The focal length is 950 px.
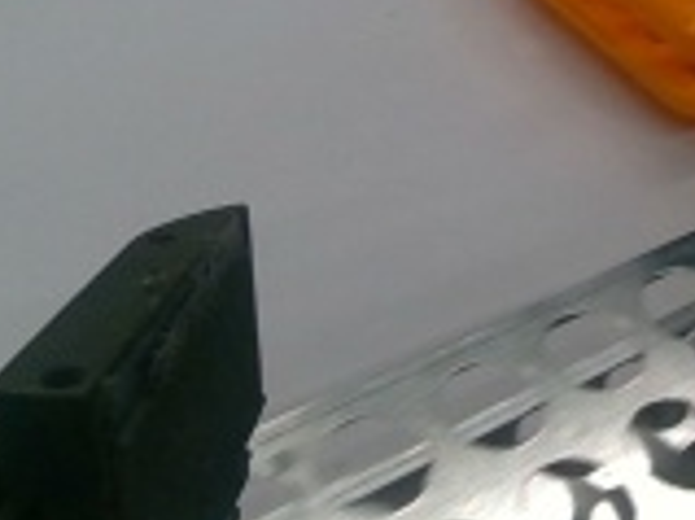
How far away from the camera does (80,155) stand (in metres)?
0.307

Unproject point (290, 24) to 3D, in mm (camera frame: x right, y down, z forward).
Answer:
(-20, -88, 360)

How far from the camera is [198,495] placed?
0.086m

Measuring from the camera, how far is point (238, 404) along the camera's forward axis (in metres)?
0.095

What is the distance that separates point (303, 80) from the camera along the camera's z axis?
1.103 ft

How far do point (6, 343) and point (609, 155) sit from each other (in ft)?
0.637

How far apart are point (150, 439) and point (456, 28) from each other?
310 mm

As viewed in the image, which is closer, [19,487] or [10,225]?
[19,487]

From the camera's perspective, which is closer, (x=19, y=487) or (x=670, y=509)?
(x=19, y=487)

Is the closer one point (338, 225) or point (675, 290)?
point (675, 290)

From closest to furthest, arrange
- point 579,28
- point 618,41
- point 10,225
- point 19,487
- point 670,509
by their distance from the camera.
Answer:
point 19,487, point 670,509, point 10,225, point 618,41, point 579,28

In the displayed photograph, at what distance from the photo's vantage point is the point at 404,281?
0.274 meters

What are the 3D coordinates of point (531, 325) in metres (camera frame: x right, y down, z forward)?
(0.034, 0.012, 0.171)

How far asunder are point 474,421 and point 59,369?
0.310 feet

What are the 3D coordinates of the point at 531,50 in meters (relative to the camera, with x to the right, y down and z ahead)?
(0.071, -0.080, 0.356)

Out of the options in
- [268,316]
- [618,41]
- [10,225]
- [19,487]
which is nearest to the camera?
[19,487]

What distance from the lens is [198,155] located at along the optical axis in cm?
30.8

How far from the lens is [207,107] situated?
32.5cm

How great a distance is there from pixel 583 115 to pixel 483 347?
18.5 cm

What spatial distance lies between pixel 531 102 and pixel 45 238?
167 millimetres

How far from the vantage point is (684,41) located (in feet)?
0.969

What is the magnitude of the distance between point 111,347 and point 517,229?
226 millimetres

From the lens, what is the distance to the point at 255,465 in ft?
0.495
